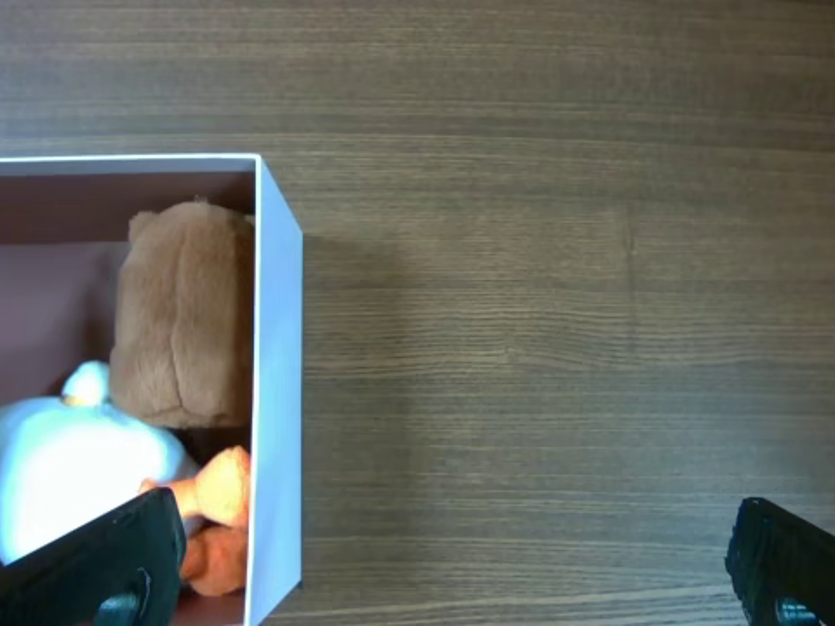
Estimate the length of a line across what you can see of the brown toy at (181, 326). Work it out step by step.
Physical span ≈ 9.9 cm
Opposite edges: (179, 427), (184, 204)
Apparent span = √((184 − 179)² + (427 − 204)²) = 223 px
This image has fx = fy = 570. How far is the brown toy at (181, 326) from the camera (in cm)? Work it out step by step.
Distance from the camera = focal length × physical span / apparent span = 570 × 9.9 / 223 = 25.3 cm
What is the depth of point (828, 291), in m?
0.35
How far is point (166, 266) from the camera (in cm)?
23.9
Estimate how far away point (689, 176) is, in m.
0.36
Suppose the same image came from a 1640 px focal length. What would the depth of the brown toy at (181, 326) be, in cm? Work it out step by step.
Distance from the camera = focal length × physical span / apparent span = 1640 × 9.9 / 223 = 72.8 cm
